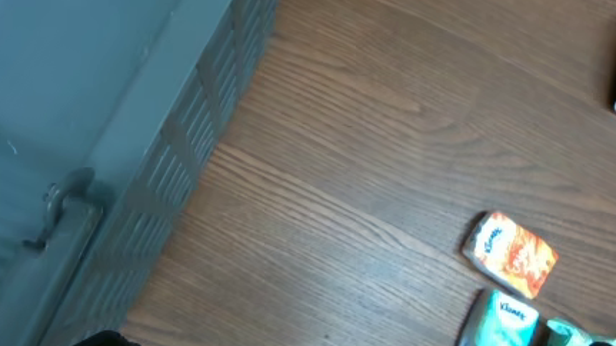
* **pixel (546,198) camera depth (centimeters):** 44.4
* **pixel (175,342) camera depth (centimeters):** 40.0
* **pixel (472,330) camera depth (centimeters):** 39.6
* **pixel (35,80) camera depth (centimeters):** 41.6
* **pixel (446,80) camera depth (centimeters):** 46.4
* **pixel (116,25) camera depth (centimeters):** 42.9
